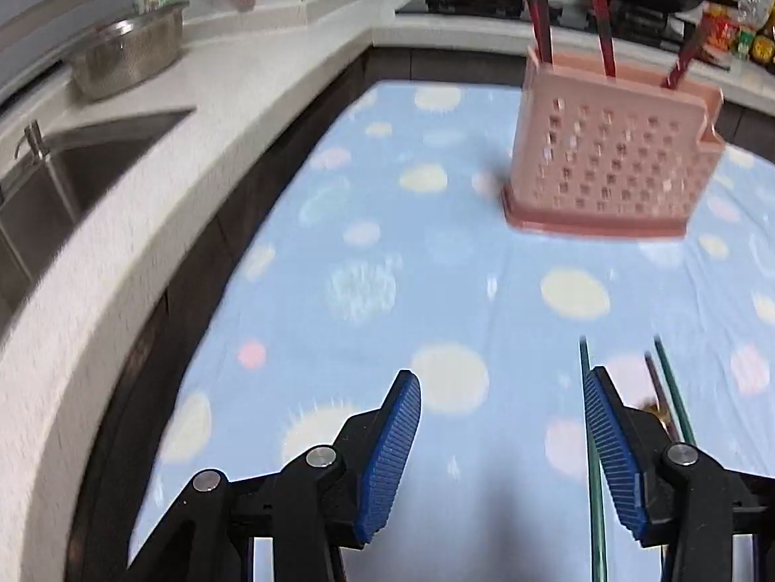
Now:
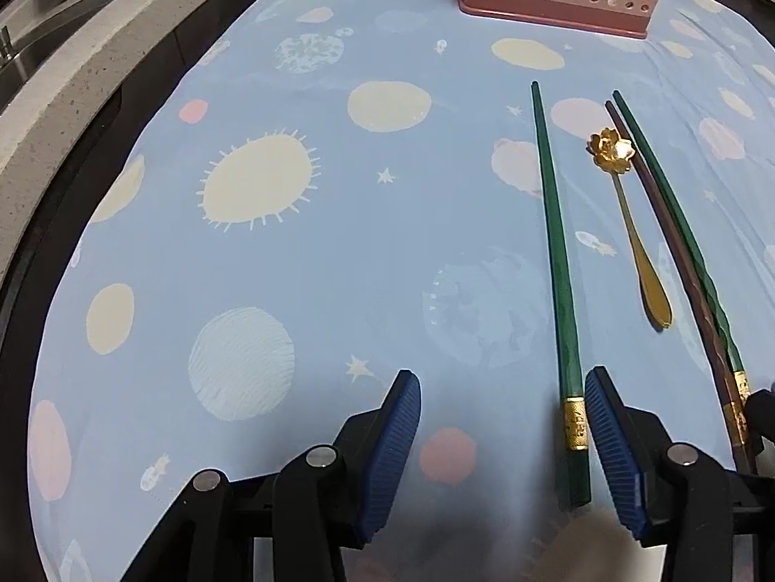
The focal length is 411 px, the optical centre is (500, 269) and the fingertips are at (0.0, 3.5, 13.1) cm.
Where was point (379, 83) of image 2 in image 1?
[437, 347]
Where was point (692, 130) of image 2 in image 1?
[722, 366]
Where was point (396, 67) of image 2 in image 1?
[450, 320]
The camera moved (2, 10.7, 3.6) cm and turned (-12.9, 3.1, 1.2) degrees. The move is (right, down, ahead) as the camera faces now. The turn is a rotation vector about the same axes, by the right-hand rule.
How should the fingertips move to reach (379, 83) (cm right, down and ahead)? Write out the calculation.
Same point in image 1: (437, 347)
Lens distortion: too large to triangulate
Estimated depth ~ 22.8 cm
Right of the camera ~ -7.5 cm
Down from the camera ~ -11.5 cm
Offset = (right, down, depth) - fingertips = (-7.5, -11.5, 22.8) - (0.0, 3.5, 13.1) = (-7.5, -15.0, 9.7) cm
Between the fingers? no
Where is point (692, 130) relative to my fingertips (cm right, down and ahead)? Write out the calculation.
Same point in image 1: (722, 366)
Lens distortion: too large to triangulate
Estimated depth ~ 25.9 cm
Right of the camera ~ 13.7 cm
Down from the camera ~ -9.9 cm
Offset = (right, down, depth) - fingertips = (13.7, -9.9, 25.9) - (0.0, 3.5, 13.1) = (13.7, -13.4, 12.8) cm
Between the fingers? no
